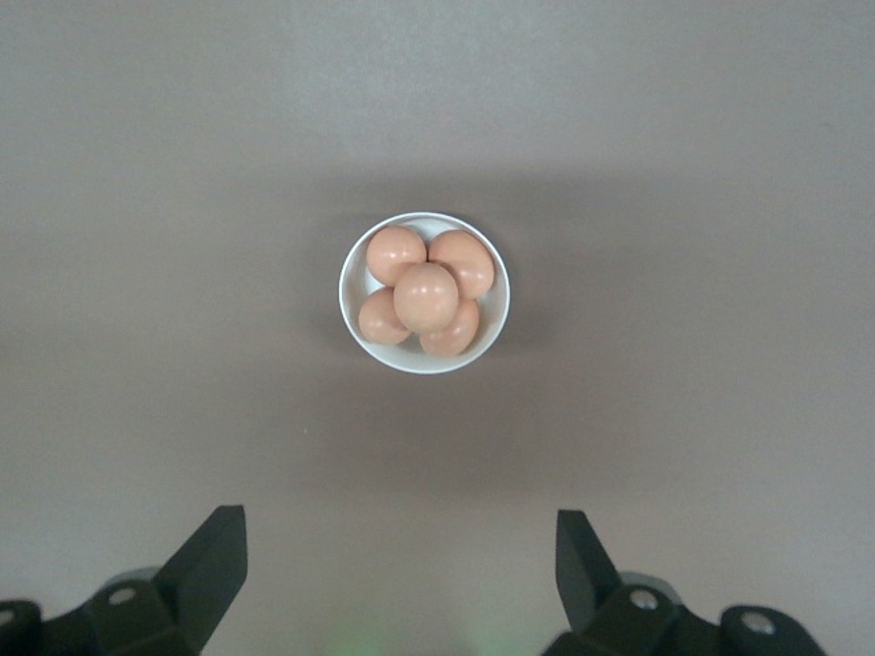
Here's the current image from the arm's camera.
Which of the two, the white bowl at [408, 358] or the orange-brown egg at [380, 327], is physically smaller?
the orange-brown egg
So if the orange-brown egg at [380, 327] were to go to where the white bowl at [408, 358] is, what's that move in the camera's left/right, up/down and forward/back? Give it in centimeters.
right: 1.7 centimeters, down: 2.4 centimeters and forward: 3.3 centimeters
